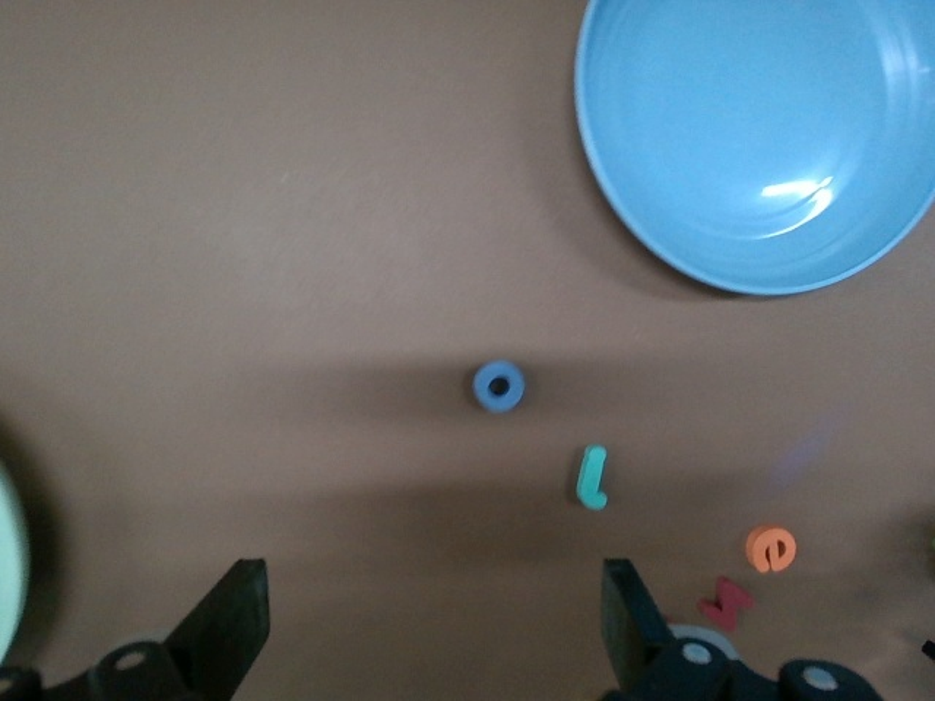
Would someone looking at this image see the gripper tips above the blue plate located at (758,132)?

No.

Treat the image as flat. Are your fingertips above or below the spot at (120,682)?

Above.

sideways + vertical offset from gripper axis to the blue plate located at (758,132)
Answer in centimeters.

Right by 15.9 cm / up by 16.7 cm.

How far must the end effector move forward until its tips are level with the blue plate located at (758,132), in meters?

Roughly 0.143 m.

